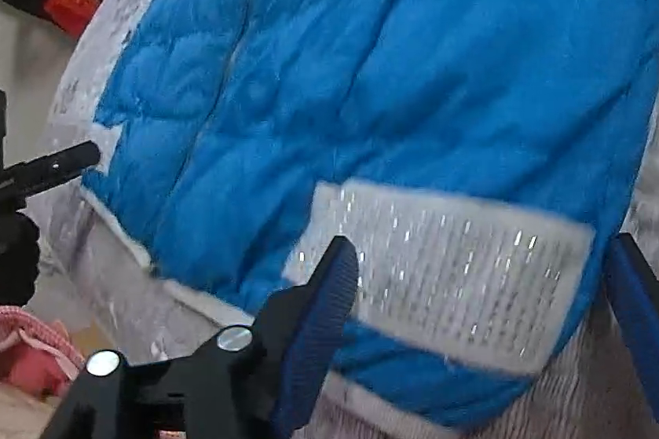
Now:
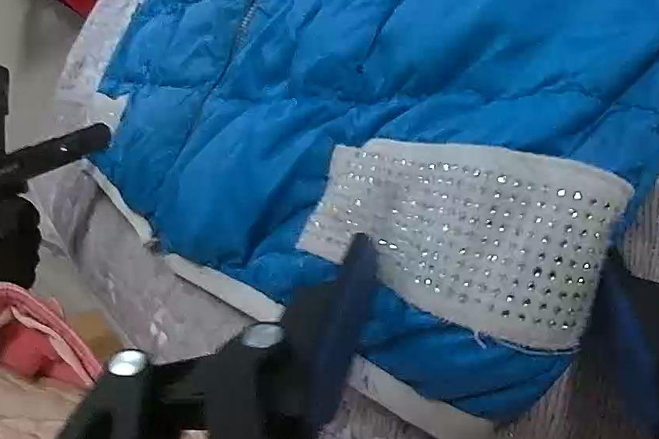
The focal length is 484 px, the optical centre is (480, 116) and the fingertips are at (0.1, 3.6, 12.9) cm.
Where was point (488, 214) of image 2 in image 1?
[454, 254]
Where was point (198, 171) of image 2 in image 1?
[193, 203]
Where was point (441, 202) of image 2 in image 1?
[411, 241]
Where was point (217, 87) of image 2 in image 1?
[208, 122]
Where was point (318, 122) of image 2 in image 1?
[302, 161]
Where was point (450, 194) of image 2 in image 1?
[419, 235]
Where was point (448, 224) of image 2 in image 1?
[418, 262]
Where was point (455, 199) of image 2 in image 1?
[424, 239]
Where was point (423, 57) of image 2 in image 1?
[394, 105]
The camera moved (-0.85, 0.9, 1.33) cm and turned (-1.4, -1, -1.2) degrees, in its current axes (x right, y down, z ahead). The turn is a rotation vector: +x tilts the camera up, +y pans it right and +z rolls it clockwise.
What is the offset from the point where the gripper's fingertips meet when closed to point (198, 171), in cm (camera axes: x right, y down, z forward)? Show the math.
Same point in image 1: (193, 203)
Lens distortion: too large to triangulate
Depth by eye ≈ 18.5 cm
Right of the camera ≈ -12.4 cm
Down from the camera ≈ 2.4 cm
From the fingertips = (right, down, depth) − fingertips = (-12.4, 2.4, 18.5) − (0.1, 3.6, 12.9) = (-12.5, -1.2, 5.6) cm
Would closing now pinch that exact spot? no
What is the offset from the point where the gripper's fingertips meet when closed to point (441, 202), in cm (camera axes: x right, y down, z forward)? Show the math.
Same point in image 1: (411, 241)
Lens distortion: too large to triangulate
Depth by eye ≈ 11.9 cm
Right of the camera = (x − centre x) × depth / focal length = (441 − 480) × 11.9 / 484 = -1.0 cm
Down from the camera = (y − centre y) × depth / focal length = (202 − 116) × 11.9 / 484 = 2.1 cm
From the fingertips = (right, down, depth) − fingertips = (-1.0, 2.1, 11.9) − (0.1, 3.6, 12.9) = (-1.1, -1.5, -1.0) cm
Would closing now pinch that exact spot? maybe
